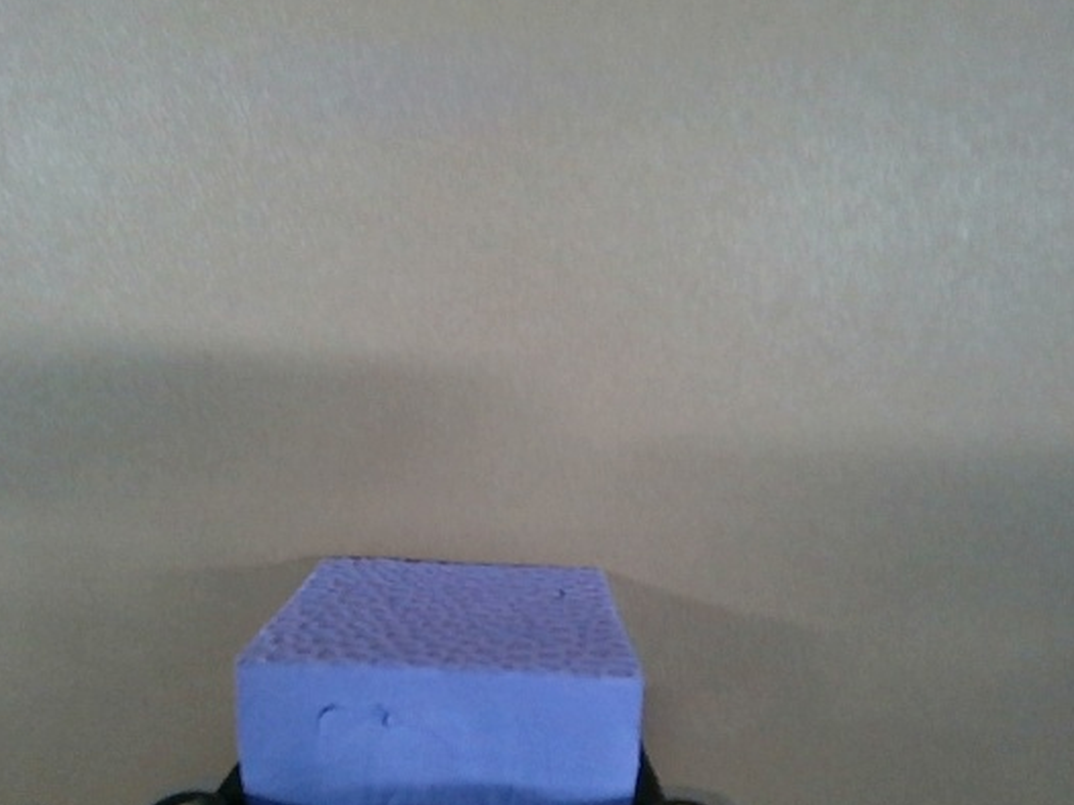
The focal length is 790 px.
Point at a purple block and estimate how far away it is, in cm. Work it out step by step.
Location: (442, 712)
Endpoints: (240, 750), (638, 758)
Size in pixels = √((638 - 240)² + (758 - 750)²) = 398 px
Real size ≈ 5.7 cm
Depth = focal length × real size / size in pixels = 790 × 5.7 / 398 = 11.3 cm
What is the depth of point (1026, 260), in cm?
14.8
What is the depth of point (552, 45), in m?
0.146
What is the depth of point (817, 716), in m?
0.166
